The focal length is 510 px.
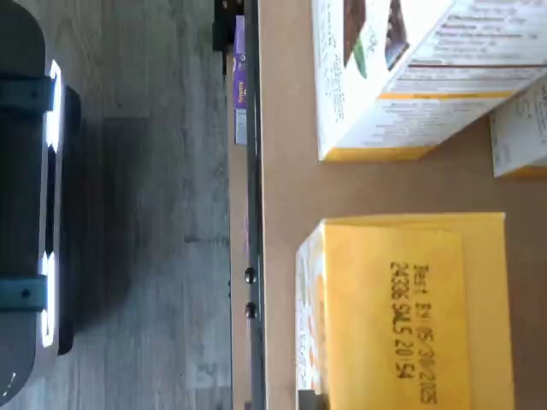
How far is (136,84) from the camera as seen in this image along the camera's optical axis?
1.008 metres

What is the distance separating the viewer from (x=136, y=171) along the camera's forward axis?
3.225 feet

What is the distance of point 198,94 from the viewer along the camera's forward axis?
1021 millimetres

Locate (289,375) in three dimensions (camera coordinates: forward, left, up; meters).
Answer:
(0.250, -0.004, -0.078)

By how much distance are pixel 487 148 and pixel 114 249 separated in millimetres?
803

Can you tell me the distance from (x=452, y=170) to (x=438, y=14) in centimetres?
16.2

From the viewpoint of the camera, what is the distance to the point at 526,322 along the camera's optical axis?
0.871 feet

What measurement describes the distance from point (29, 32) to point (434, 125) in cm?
61.2

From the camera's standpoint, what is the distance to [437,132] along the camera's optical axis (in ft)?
0.727

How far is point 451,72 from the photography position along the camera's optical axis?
15.5 centimetres

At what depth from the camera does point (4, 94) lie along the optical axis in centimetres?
61.4

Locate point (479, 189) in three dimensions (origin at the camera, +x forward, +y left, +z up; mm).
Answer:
(275, -105, 13)

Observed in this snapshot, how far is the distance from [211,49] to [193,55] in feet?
0.125

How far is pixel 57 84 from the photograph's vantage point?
679mm

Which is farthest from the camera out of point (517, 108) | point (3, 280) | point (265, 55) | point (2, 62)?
point (2, 62)

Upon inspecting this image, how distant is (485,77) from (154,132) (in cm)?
89.9

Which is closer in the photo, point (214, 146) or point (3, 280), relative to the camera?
point (3, 280)

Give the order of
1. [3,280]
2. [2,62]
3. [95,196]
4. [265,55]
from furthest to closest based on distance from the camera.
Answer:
1. [95,196]
2. [2,62]
3. [3,280]
4. [265,55]

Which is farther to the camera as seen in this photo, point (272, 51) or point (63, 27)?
point (63, 27)

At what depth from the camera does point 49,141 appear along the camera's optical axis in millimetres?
661

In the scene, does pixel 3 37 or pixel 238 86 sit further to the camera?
pixel 238 86

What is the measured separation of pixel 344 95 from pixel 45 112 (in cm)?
53.4

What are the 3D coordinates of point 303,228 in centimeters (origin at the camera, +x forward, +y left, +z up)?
(26.1, -1.2, -0.7)
